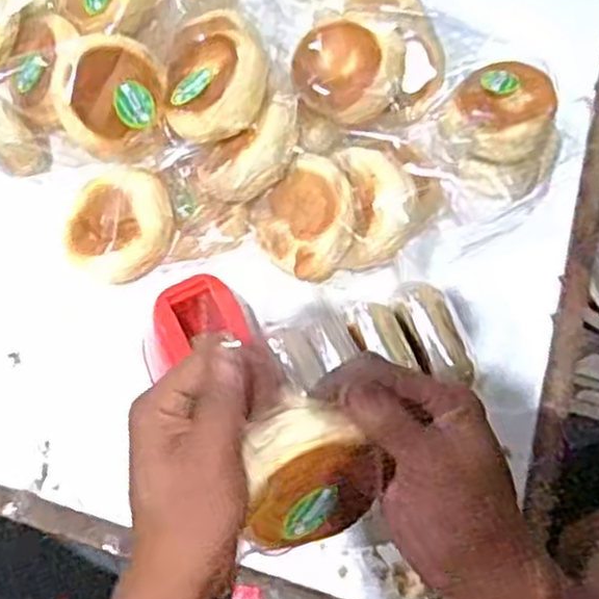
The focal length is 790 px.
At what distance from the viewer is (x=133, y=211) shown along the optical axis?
24.32 inches

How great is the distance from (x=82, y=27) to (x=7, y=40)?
0.07 meters

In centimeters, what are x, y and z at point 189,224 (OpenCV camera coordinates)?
(-9.3, -6.2, 65.3)

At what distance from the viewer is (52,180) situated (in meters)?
0.66

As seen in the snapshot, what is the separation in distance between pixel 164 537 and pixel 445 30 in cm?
56.5

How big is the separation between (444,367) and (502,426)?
117 millimetres

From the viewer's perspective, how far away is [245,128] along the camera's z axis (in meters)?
0.60

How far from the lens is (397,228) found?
2.072 ft

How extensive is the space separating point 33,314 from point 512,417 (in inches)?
15.63

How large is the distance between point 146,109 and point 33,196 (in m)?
0.13

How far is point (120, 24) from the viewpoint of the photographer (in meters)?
0.65

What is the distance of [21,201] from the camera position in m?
0.66

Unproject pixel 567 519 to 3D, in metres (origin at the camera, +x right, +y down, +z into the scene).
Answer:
(0.203, 0.172, 0.657)

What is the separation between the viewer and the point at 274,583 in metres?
0.59

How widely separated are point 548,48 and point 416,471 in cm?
54.1

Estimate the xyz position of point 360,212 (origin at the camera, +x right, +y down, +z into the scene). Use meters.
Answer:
(0.043, -0.067, 0.628)

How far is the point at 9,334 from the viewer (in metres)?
0.62

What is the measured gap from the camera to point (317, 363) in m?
0.58
